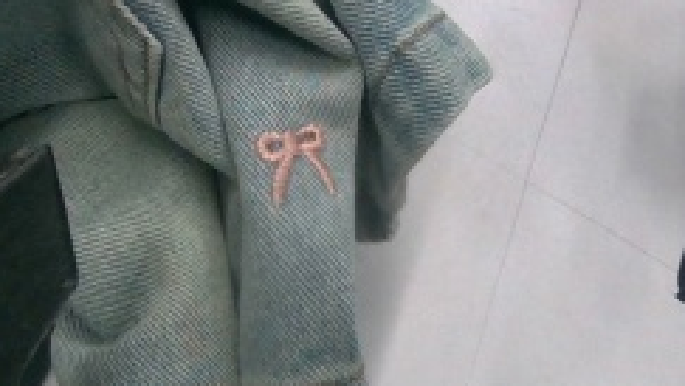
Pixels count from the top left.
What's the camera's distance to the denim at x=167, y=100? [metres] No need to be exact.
Approx. 0.13 m.
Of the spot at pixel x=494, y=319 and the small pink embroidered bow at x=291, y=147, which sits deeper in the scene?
The spot at pixel x=494, y=319.
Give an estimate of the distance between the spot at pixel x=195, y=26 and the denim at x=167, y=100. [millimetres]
Approx. 18 mm.
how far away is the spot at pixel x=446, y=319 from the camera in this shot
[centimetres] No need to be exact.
Approx. 23 cm.
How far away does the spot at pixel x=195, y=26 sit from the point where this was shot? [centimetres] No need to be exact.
Approx. 13 cm.
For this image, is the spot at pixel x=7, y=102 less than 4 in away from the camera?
No.
